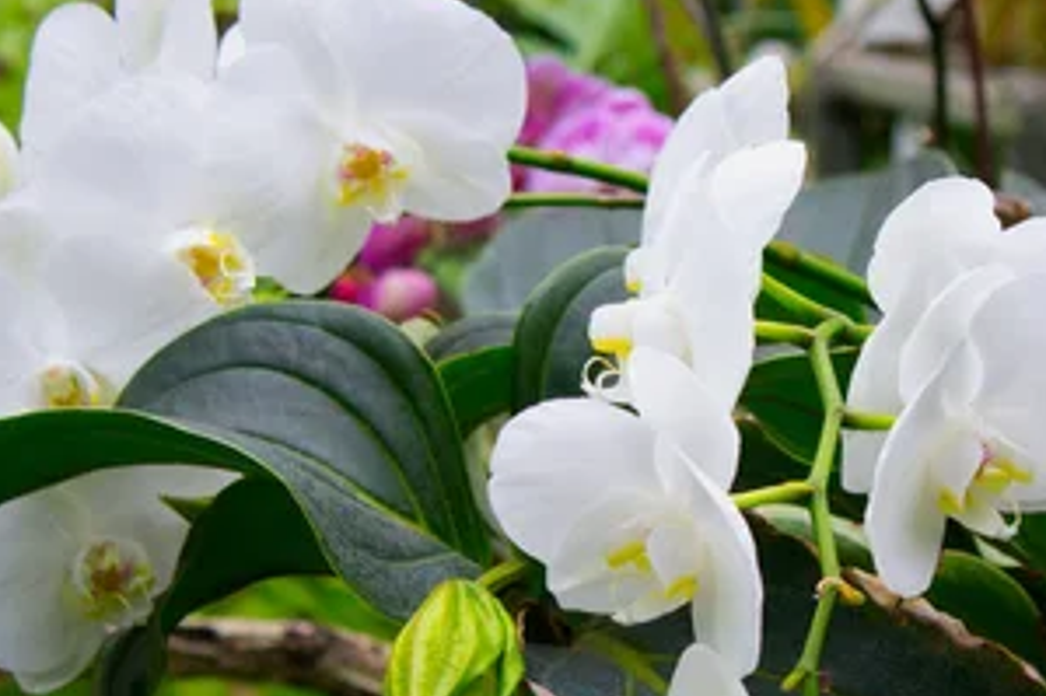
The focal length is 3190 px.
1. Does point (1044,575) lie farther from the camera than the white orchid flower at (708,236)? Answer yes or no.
Yes.
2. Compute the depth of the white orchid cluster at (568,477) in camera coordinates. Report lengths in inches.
32.9 inches.
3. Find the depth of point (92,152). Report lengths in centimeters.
90.7 centimeters.
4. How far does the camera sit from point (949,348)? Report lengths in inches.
32.9 inches.
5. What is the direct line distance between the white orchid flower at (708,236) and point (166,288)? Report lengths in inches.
6.9 inches.
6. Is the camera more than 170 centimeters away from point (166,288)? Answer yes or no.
No.
